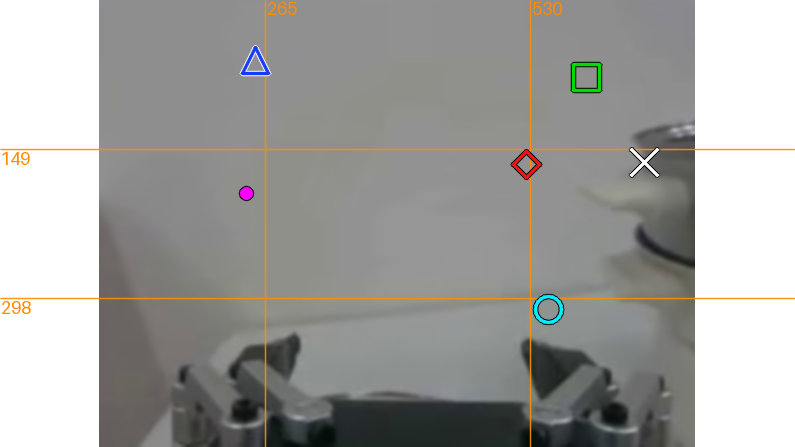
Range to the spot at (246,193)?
~0.739 meters.
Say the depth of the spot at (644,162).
~0.374 meters.
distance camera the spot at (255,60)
~0.707 meters.
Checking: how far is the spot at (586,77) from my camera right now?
~0.686 meters.
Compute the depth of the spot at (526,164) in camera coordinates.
~0.709 meters.
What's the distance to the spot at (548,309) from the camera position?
~0.674 meters.
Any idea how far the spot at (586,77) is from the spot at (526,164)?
~0.127 meters.
